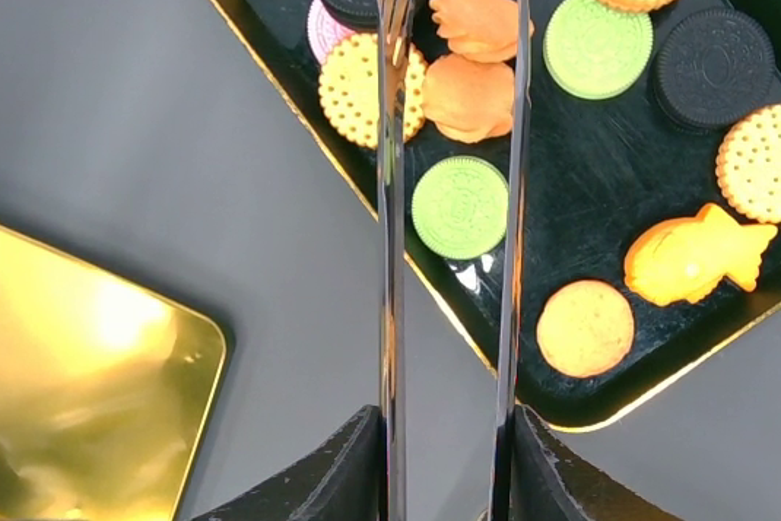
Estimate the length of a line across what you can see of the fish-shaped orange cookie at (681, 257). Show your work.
Real size ≈ 6.3 cm
Edges: (625, 269), (772, 239)
Size in pixels = √((772 − 625)² + (269 − 239)²) = 150 px
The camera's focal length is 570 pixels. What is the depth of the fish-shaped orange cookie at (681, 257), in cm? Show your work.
Depth = focal length × real size / size in pixels = 570 × 6.3 / 150 = 23.9 cm
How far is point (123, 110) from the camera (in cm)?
27.7
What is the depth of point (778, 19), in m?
0.224
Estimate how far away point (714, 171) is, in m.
0.245
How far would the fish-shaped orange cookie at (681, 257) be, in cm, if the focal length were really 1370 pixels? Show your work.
Depth = focal length × real size / size in pixels = 1370 × 6.3 / 150 = 57.5 cm
